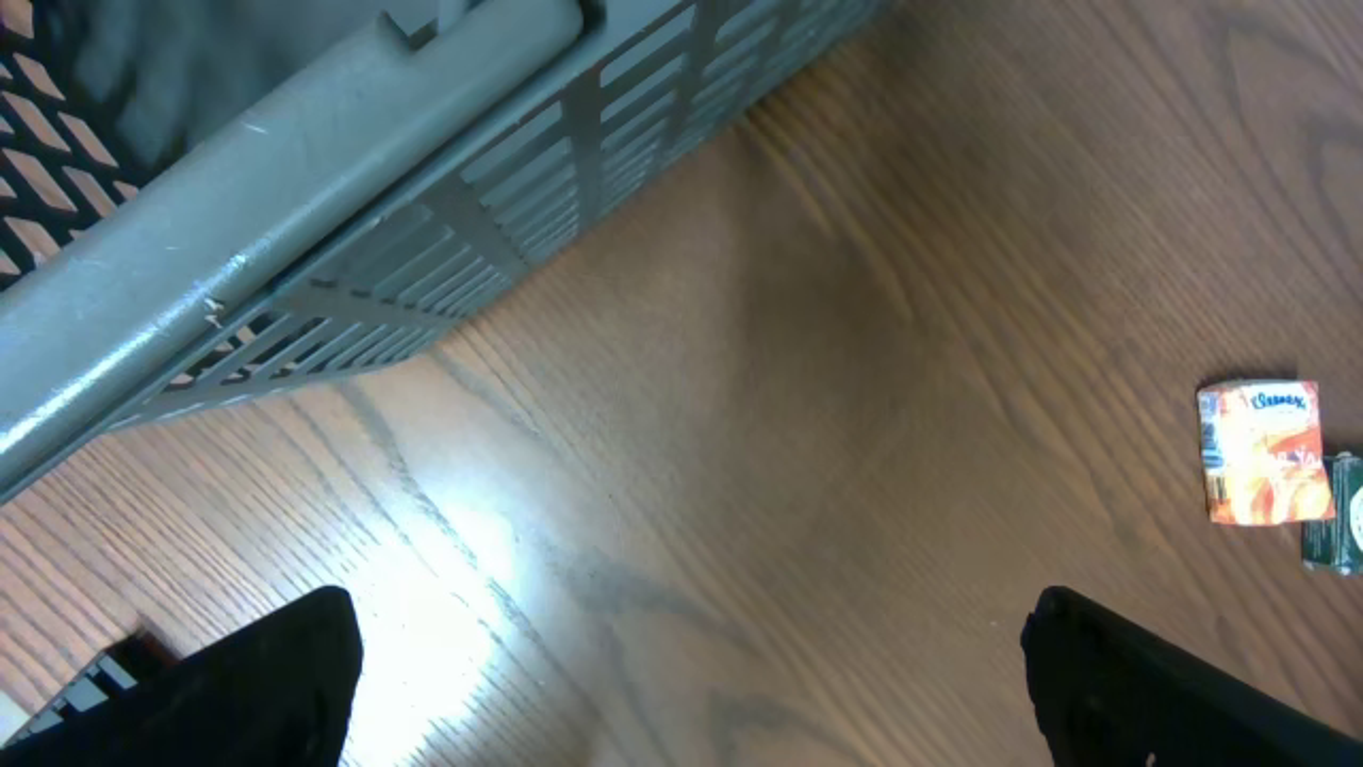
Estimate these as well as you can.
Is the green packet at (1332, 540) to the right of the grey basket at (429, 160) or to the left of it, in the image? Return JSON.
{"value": "right"}

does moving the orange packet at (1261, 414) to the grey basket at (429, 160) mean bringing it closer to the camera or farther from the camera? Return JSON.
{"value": "closer"}

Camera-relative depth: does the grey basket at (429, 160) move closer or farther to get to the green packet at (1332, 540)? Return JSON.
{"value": "farther"}

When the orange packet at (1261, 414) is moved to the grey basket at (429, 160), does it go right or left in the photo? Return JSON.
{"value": "left"}

